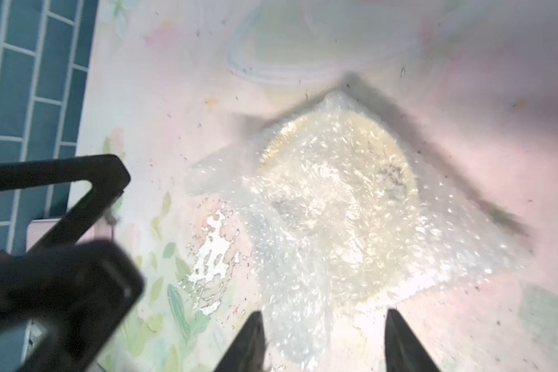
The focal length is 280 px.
(1) how far forward along the gripper's axis is the bubble wrap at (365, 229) relative to the finger tips
No need to be exact. Tell me briefly.
Solution: 120 mm along the approach axis.
(2) With a tolerance of 46 mm, is the gripper pointed at the bubble wrap? Answer yes or no.
Solution: no
